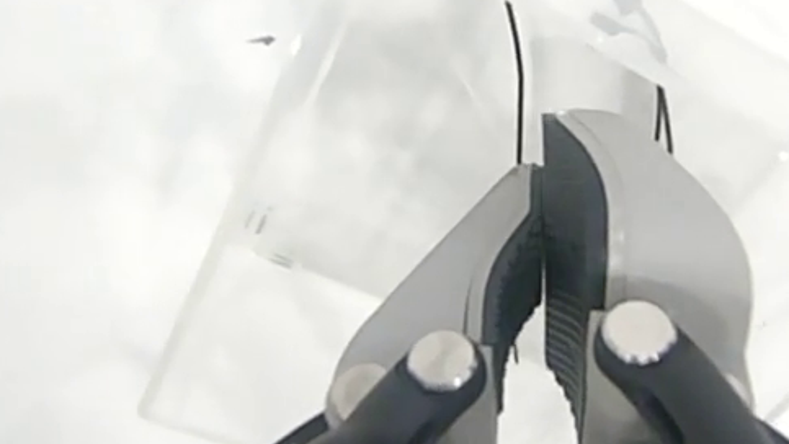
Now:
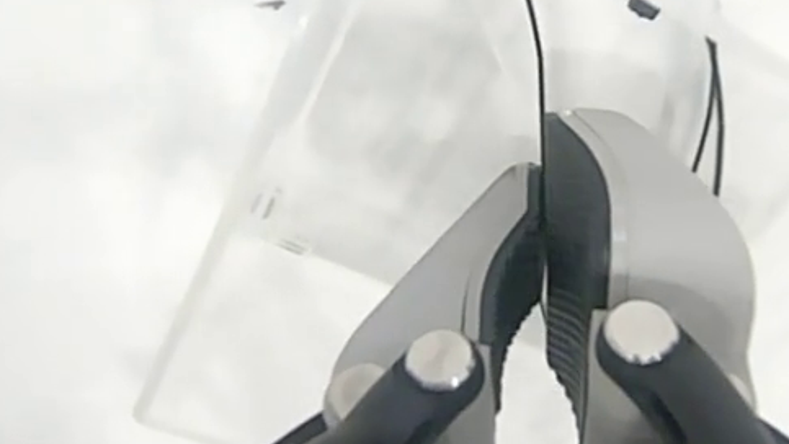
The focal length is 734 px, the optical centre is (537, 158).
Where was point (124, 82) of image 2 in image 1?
[128, 111]
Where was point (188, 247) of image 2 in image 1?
[186, 262]
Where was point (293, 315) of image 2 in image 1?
[283, 326]
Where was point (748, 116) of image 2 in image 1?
[695, 135]
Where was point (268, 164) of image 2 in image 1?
[260, 184]
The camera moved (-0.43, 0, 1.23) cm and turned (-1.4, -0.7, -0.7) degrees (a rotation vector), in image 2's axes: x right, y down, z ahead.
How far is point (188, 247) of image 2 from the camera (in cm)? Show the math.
Same point in image 1: (186, 262)
Lens distortion: small
Without the rotation = (186, 262) rotated by (1.4, 0.7, 0.7) degrees = (197, 239)
Parallax in x = 197 - 188 = 9 px, too small to triangulate
Estimated depth ~ 14.3 cm
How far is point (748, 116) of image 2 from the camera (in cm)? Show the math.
Same point in image 1: (695, 135)
Lens distortion: small
Without the rotation = (695, 135) rotated by (1.4, 0.7, 0.7) degrees = (705, 119)
Parallax in x = 705 - 748 = -43 px
Pixels from centre = 705 - 537 = 168 px
Depth = (focal length * move right - pixels from centre * move ahead) / parallax = (734 * (-0.43) - 168 * 1.23) / (-43) = (-315.62 - 206.64) / (-43) = -522.26 / (-43) = 12.1 cm
